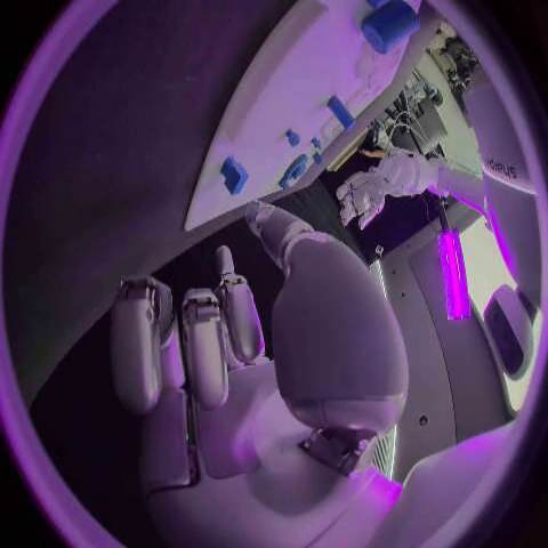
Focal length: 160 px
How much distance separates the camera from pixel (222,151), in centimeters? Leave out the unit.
11.6
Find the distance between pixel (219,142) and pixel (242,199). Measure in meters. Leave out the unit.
0.138
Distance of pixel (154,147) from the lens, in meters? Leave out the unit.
0.068
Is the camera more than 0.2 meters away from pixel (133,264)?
no
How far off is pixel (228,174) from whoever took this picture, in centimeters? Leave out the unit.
13.1
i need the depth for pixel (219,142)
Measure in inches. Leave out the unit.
4.1
